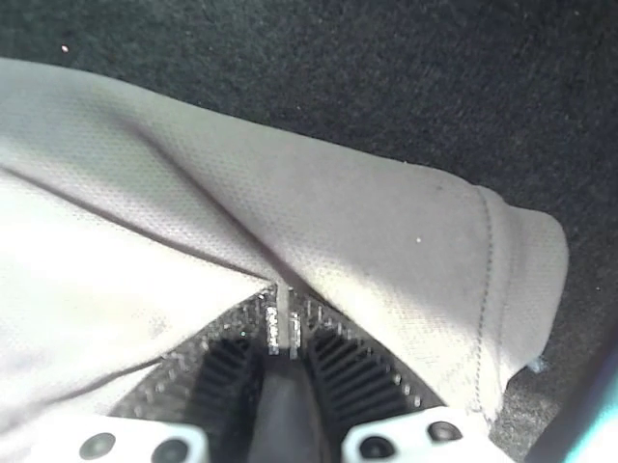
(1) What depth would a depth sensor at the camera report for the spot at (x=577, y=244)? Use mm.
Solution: 153 mm.
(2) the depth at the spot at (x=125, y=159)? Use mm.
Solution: 127 mm.
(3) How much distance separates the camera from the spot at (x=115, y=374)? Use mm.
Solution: 143 mm.
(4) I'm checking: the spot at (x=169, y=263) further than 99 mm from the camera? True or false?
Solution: True.
